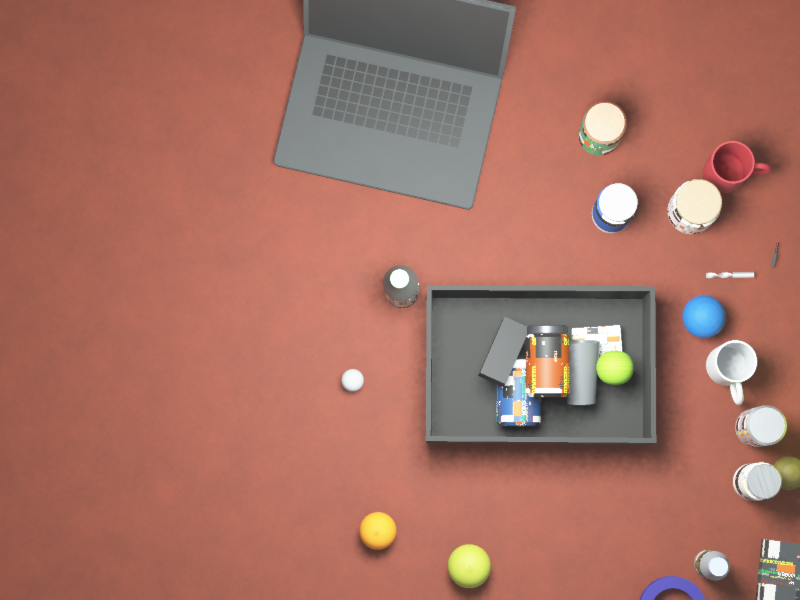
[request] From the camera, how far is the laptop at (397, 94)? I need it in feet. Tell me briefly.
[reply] 9.9ft.
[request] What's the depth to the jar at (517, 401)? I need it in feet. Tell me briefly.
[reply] Roughly 9.5ft.
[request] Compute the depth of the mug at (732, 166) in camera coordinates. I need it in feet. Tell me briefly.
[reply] Its depth is about 9.8ft.
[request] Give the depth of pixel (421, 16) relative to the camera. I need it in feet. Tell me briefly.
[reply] Roughly 9.5ft from the viewpoint.
